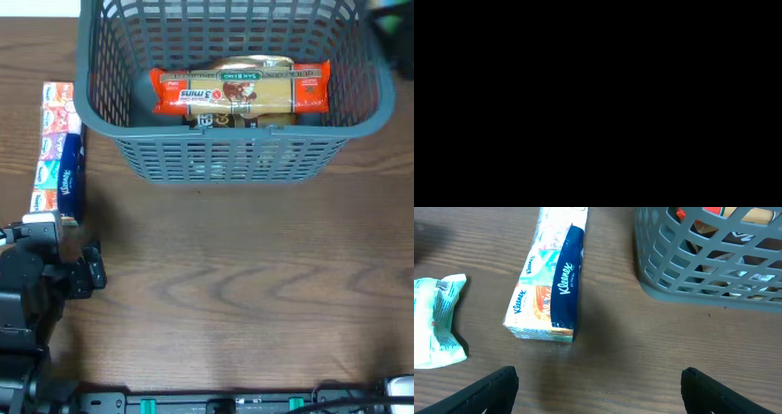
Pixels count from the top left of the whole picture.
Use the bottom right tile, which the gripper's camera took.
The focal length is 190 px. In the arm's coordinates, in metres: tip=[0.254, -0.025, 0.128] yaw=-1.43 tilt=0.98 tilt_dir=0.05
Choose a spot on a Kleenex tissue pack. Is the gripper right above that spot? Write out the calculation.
Kleenex tissue pack: pixel (553, 288)
Where the gripper would land: (580, 399)
Gap right in the picture ≈ -0.042 m
Gap up in the picture ≈ 0.110 m
Picture right, in the arm's axes = (cos(yaw), sin(yaw)) = (cos(-1.43), sin(-1.43)) = (0.140, -0.990)
Picture up, in the arm's axes = (-sin(yaw), cos(yaw)) = (0.990, 0.140)
Move = gap right · picture right + gap up · picture up = -0.042 · (0.140, -0.990) + 0.110 · (0.990, 0.140) = (0.103, 0.057) m
New position = tip + move = (0.254, -0.025) + (0.103, 0.057) = (0.357, 0.032) m
Distance to move = √(0.103² + 0.057²) = 0.118 m
Lined up (within 0.02 m)? 0.118 ≥ 0.02, so no
